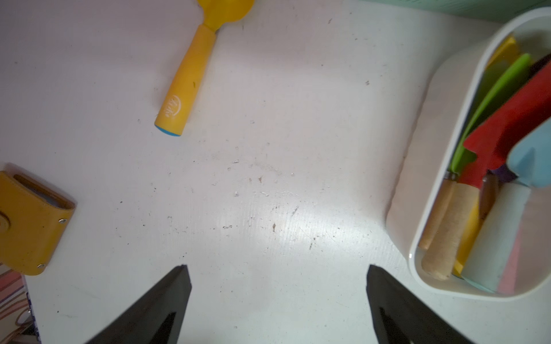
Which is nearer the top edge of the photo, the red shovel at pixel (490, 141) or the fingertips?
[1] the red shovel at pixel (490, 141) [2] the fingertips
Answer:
[1] the red shovel at pixel (490, 141)
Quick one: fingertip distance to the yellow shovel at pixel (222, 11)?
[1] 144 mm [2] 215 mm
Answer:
[2] 215 mm
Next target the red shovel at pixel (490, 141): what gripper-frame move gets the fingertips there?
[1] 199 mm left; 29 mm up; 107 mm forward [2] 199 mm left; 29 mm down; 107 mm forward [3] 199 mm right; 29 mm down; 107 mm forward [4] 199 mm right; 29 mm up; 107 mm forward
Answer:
[4] 199 mm right; 29 mm up; 107 mm forward
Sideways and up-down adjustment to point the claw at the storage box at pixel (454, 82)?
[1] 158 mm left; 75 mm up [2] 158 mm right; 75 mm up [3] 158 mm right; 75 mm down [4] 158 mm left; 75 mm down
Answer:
[2] 158 mm right; 75 mm up
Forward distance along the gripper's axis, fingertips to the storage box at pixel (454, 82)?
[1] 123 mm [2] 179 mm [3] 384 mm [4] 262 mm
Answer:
[1] 123 mm
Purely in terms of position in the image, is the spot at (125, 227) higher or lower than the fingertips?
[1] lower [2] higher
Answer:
[2] higher
